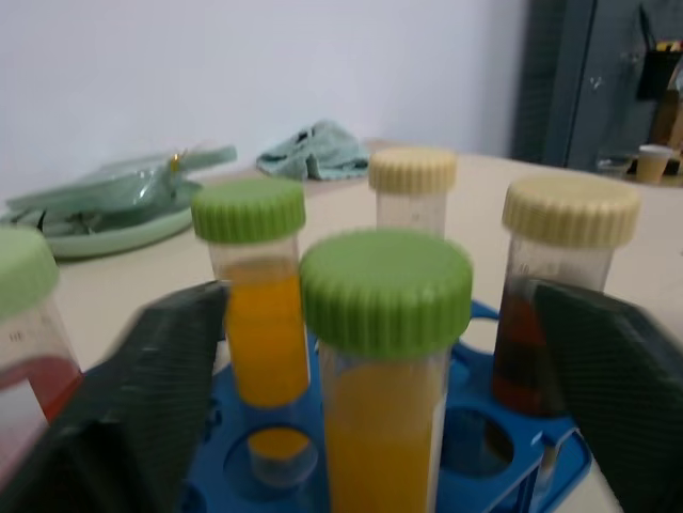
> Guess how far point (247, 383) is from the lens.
5.7 inches.
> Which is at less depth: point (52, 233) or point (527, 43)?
Point (52, 233).
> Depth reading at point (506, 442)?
5.2 inches.
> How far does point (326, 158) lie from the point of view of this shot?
24.9 inches.
